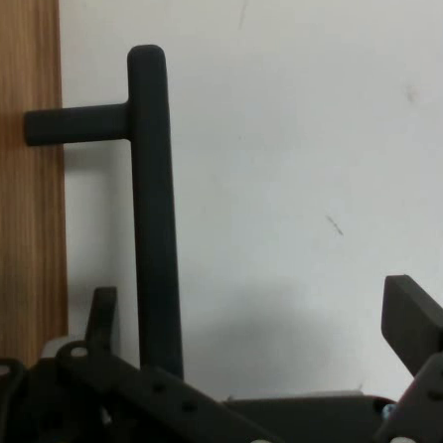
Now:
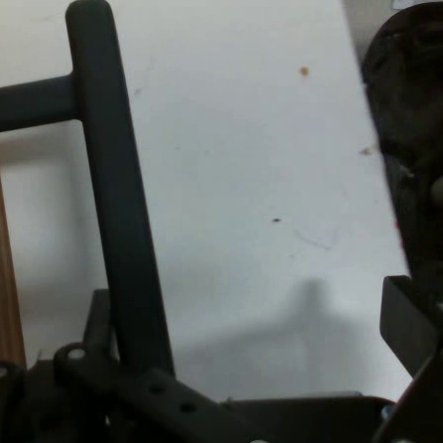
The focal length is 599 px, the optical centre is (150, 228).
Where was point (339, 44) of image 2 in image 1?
out of view
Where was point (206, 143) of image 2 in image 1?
out of view
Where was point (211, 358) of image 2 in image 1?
out of view
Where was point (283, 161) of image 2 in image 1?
out of view
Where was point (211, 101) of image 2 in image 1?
out of view
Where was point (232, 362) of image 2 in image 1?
out of view
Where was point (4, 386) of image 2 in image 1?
on the gripper
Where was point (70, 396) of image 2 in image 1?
moved
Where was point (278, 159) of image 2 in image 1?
out of view
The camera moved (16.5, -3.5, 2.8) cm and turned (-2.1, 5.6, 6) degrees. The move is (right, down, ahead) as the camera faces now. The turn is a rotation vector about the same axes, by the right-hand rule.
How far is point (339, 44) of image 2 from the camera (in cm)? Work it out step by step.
In image 1: out of view, so can't triangulate
Depth by eye ≈ 24.4 cm
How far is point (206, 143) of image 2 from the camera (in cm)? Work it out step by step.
In image 1: out of view, so can't triangulate
Depth by eye ≈ 24.5 cm
